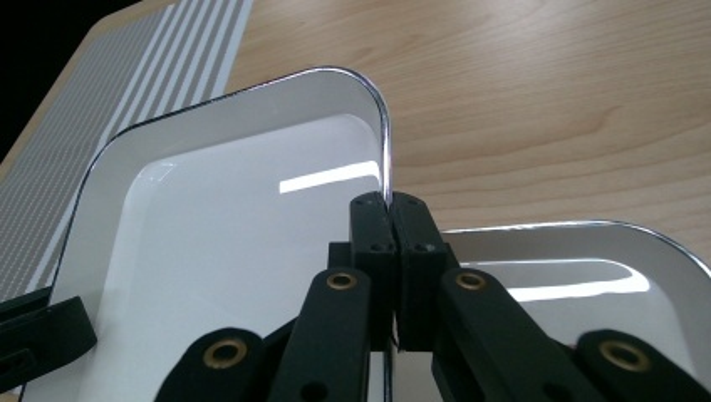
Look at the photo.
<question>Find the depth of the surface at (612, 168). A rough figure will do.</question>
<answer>About 17 cm</answer>
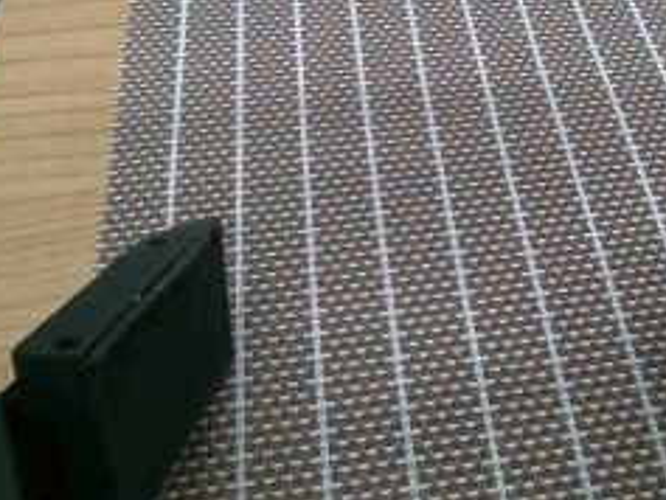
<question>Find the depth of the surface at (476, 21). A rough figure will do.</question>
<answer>About 13 cm</answer>
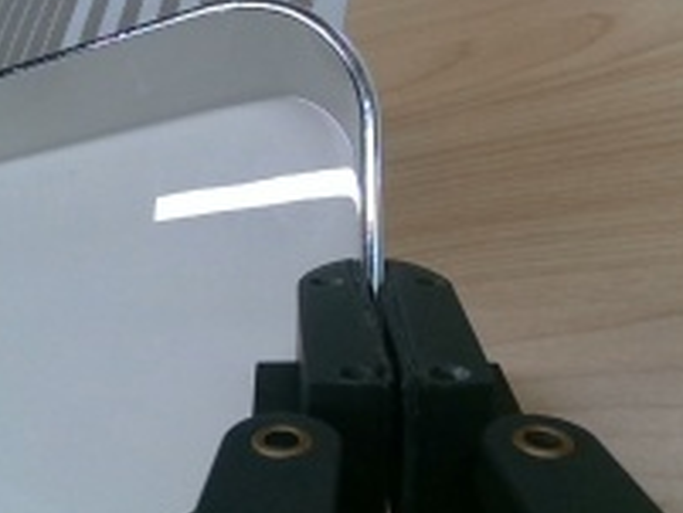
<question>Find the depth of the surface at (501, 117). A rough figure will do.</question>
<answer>About 22 cm</answer>
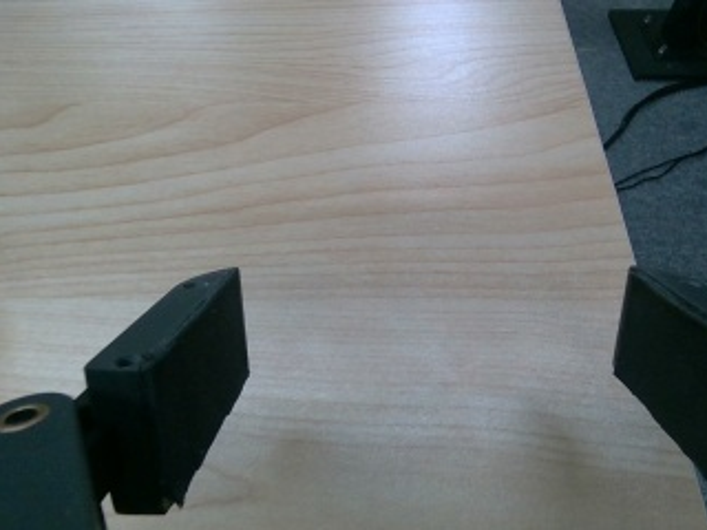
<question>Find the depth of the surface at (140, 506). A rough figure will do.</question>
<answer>About 7 cm</answer>
